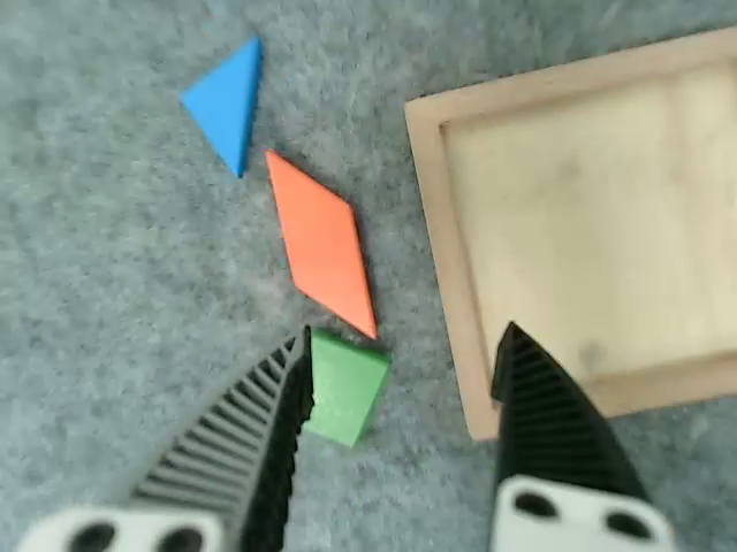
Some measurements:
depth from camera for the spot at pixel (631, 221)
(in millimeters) Maybe 183 millimetres.
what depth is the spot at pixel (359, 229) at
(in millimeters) It's 190 millimetres away.
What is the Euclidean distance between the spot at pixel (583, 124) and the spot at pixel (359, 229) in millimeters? Straight line: 86 millimetres.
